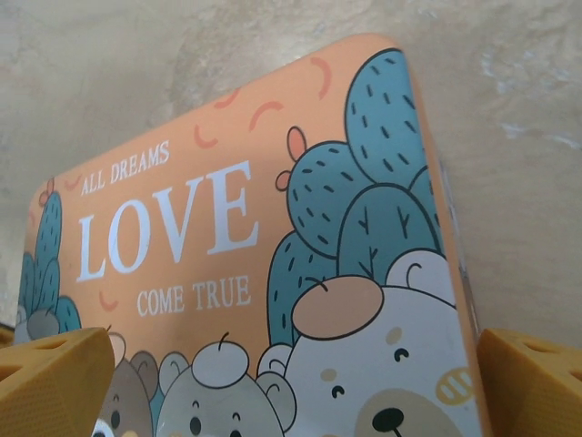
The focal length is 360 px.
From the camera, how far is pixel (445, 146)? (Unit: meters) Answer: Around 0.14 meters
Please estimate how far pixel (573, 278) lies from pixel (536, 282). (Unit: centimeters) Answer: Around 1 centimeter
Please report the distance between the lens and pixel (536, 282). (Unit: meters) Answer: Around 0.12 meters
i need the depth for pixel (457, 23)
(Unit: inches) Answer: Around 6 inches
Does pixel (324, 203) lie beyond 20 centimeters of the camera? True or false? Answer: False
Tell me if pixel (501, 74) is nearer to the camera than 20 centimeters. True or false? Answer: True
